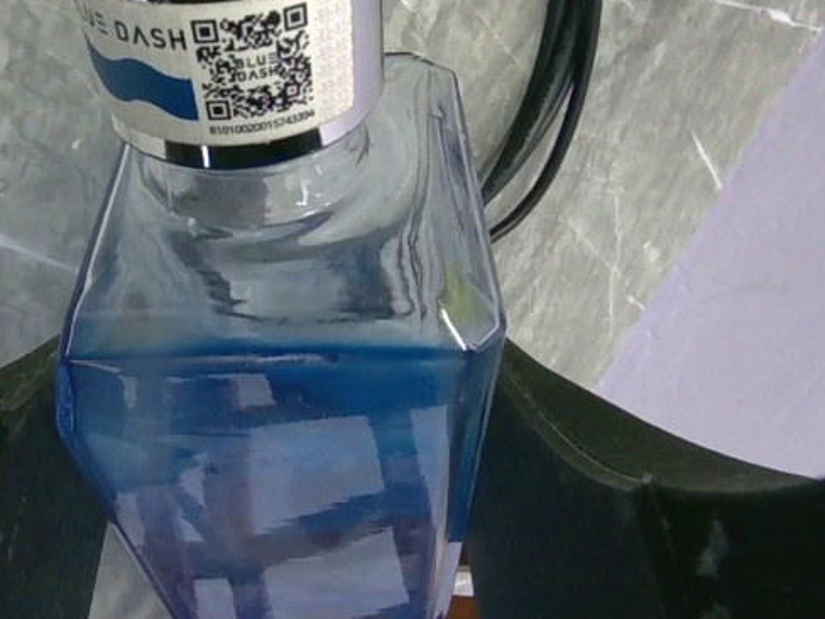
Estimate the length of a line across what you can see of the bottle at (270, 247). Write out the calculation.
Actual span ≈ 5.6 cm
Opposite edges: (89, 246), (488, 249)
Span in pixels = √((488 − 89)² + (249 − 246)²) = 399 px
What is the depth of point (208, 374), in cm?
9.1
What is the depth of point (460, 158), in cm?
11.6
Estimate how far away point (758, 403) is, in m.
0.391
